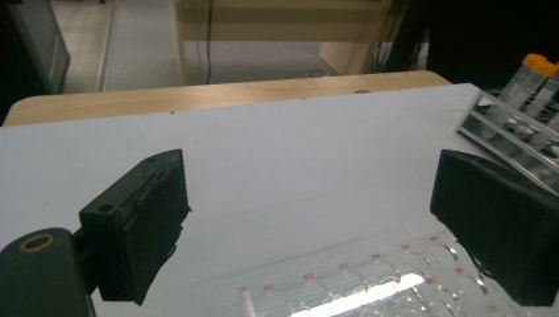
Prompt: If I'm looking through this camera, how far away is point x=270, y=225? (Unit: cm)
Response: 27 cm

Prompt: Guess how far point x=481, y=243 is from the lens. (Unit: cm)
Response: 8 cm

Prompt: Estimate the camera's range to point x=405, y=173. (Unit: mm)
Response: 356 mm

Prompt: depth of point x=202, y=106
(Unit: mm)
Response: 444 mm

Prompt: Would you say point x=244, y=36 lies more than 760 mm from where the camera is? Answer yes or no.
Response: Yes

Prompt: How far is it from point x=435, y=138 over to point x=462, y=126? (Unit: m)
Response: 0.05 m

